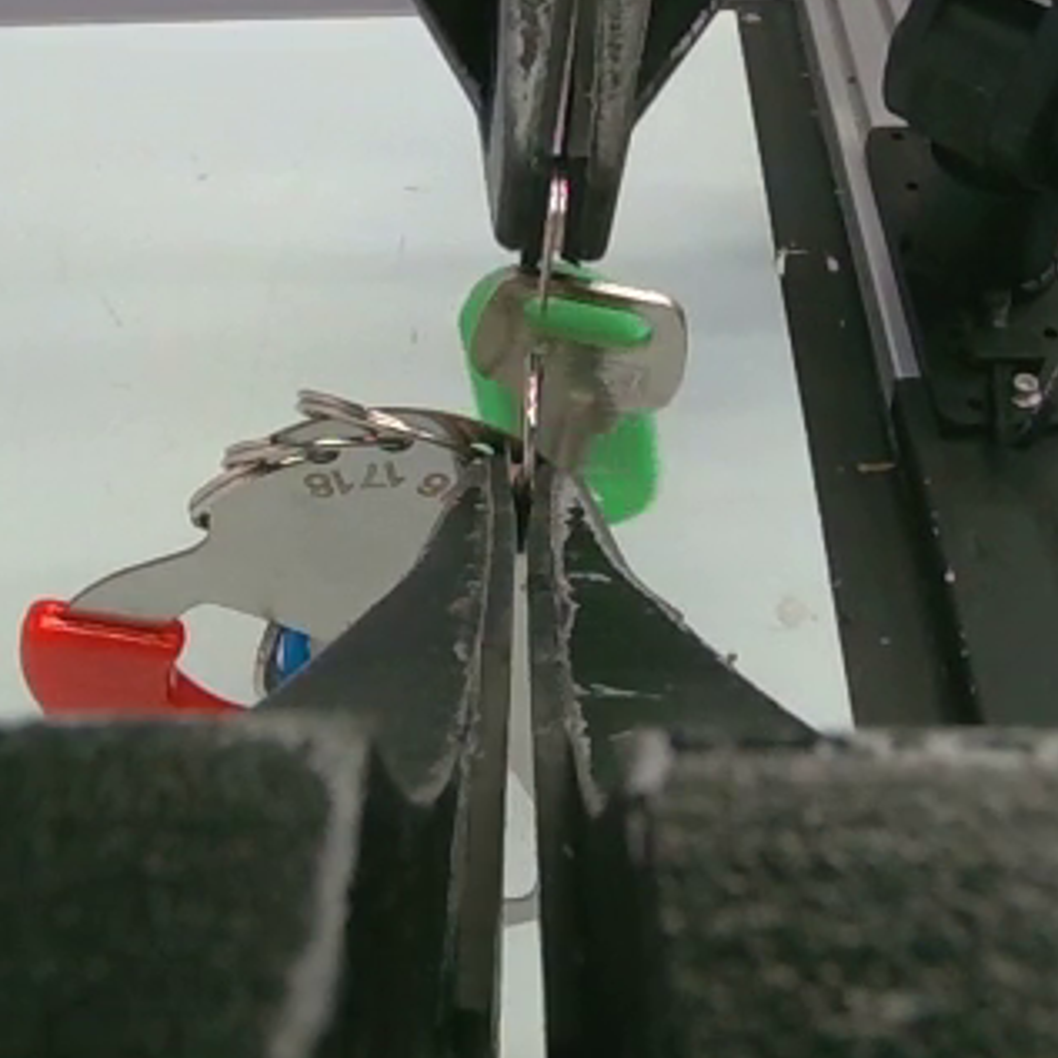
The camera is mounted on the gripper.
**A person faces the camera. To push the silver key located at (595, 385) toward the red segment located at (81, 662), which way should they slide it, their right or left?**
right

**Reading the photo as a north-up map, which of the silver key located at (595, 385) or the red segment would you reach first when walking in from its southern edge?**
the red segment

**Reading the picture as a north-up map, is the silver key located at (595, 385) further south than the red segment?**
no

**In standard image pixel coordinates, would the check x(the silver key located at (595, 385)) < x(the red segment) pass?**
no

